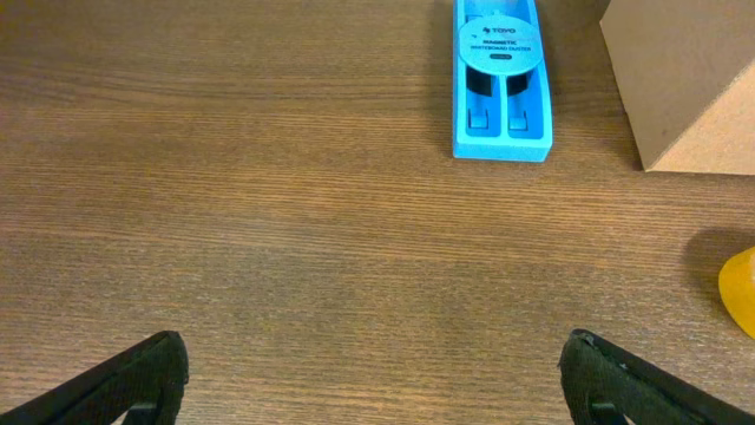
In the wrist camera frame, the gripper points at the blue whiteboard duster by going up.
Measured along the approach axis, the fingertips are short of the blue whiteboard duster by 16 cm.
The lateral move that lines the hand up with the blue whiteboard duster is 7 cm right.
